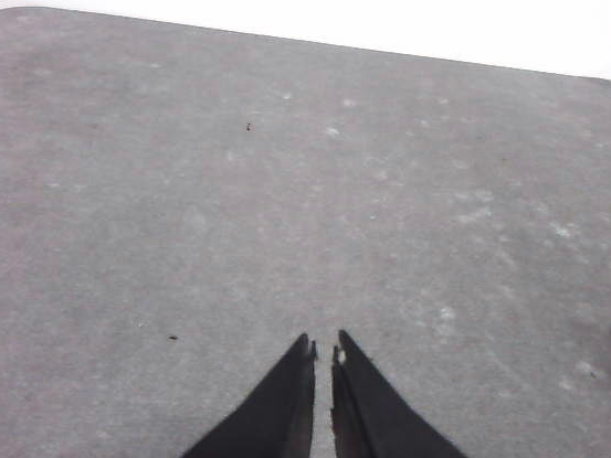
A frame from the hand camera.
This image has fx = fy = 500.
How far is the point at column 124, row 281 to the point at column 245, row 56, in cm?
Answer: Close to 41.2 cm.
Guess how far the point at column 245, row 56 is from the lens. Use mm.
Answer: Depth: 621 mm.
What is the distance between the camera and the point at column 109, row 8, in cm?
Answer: About 67.6 cm from the camera.
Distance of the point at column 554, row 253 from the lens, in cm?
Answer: About 35.8 cm.
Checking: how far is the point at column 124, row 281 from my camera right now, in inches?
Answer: It's roughly 11.3 in from the lens.
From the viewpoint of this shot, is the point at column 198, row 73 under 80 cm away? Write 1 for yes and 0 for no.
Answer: 1
